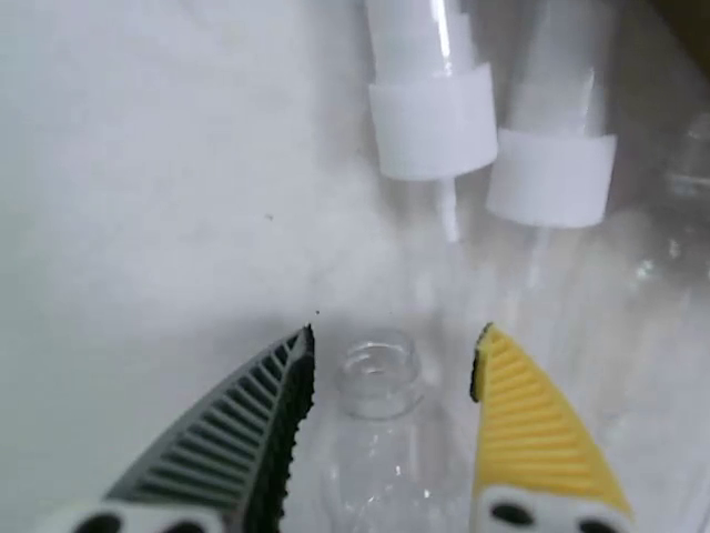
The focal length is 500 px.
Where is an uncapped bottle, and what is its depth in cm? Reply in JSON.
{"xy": [377, 390], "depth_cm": 16.1}
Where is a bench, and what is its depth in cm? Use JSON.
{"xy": [133, 168], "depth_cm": 12.2}
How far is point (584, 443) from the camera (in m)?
0.09
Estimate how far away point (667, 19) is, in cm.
10.8
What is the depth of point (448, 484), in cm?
18.1
